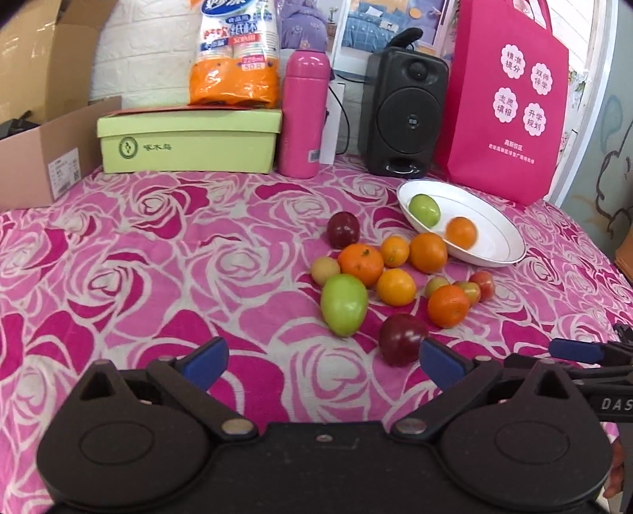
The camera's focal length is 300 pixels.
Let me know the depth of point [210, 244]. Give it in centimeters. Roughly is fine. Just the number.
27
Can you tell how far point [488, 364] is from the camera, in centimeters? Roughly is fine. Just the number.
8
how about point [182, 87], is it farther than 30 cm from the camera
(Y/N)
Y
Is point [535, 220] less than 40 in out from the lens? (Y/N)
Y
